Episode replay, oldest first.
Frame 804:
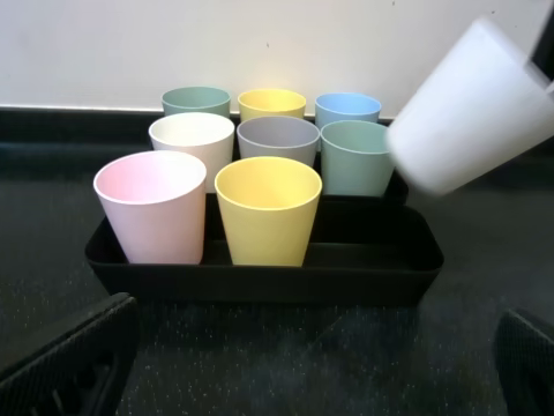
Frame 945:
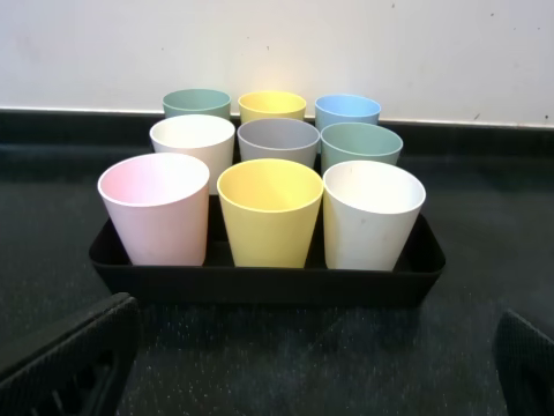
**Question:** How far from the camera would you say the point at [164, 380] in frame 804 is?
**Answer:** 23.5 centimetres

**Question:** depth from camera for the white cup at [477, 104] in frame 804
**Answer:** 17.7 centimetres

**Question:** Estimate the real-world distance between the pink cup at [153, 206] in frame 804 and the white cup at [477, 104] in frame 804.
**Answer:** 19.5 centimetres

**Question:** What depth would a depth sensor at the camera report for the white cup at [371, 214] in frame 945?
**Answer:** 24.2 centimetres

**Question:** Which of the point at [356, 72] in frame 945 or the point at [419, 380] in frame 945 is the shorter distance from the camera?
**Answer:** The point at [419, 380] in frame 945

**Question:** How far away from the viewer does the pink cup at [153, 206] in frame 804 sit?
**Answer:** 24.3 centimetres

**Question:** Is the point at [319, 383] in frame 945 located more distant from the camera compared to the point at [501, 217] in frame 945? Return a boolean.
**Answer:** False

